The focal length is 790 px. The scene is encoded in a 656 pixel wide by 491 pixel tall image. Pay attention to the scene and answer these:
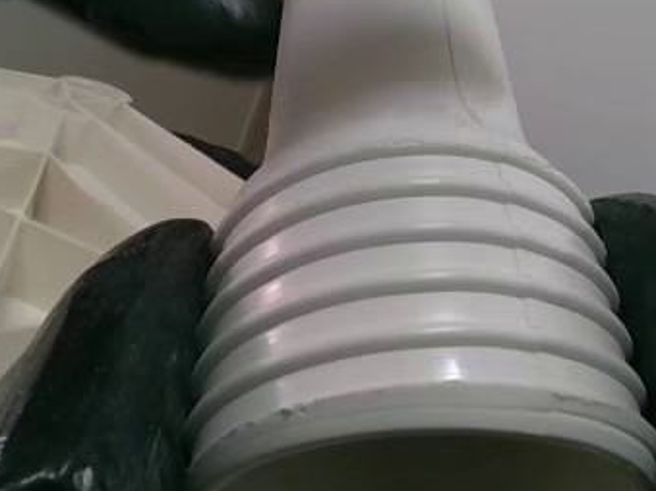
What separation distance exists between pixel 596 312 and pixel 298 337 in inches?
1.07

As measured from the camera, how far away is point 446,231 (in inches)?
2.74

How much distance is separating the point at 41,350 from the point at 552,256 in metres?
0.047

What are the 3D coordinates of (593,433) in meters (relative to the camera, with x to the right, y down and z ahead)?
(0.022, 0.015, 0.065)

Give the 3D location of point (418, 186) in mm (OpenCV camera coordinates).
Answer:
(9, -6, 72)

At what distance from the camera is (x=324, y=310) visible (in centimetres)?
6.9

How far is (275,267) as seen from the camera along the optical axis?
74 mm

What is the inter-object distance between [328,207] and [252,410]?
20 mm

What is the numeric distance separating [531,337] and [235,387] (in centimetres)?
2.6

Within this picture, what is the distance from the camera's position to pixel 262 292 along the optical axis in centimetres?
7.4

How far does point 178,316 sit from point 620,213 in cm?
4.8

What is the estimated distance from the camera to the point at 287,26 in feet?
0.346

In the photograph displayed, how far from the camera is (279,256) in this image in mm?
73

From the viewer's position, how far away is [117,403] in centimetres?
6.3

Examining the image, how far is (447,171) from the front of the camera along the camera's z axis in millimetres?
74

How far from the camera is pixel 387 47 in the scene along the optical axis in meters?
0.091

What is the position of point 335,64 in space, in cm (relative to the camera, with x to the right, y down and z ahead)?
(0.1, -2.2, 9.2)
